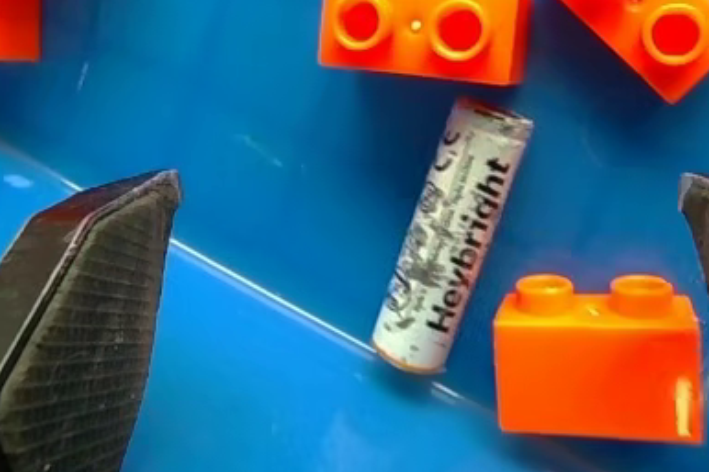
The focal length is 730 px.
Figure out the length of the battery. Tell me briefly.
The longest measurement of the battery is around 50 millimeters.

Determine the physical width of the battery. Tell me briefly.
The battery measures 14 millimeters across.

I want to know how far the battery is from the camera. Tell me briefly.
The distance between the lens and the battery is 128 millimeters.

